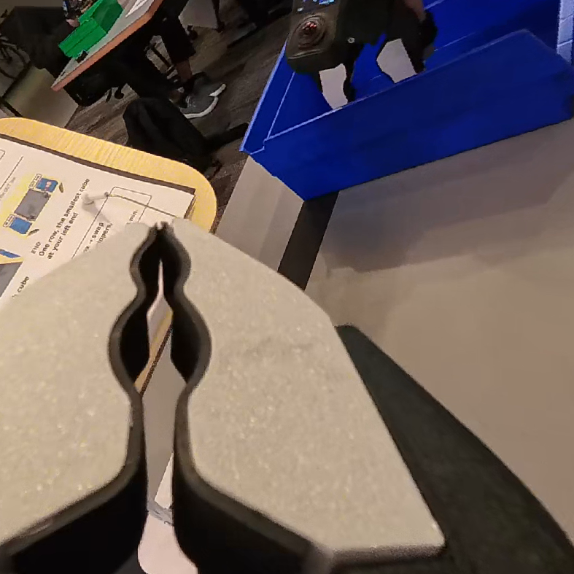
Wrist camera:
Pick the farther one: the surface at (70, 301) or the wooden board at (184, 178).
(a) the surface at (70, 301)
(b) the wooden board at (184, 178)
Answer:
(b)
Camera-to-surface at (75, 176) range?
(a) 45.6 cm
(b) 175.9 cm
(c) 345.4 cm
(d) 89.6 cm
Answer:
(a)
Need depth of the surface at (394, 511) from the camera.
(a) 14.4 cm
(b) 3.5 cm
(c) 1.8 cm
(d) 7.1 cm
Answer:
(d)
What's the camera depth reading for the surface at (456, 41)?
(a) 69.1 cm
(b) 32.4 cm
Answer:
(a)
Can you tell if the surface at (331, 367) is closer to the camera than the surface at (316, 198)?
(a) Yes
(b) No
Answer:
(a)
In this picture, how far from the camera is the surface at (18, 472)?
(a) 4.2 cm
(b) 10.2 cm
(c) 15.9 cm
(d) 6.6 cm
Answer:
(d)
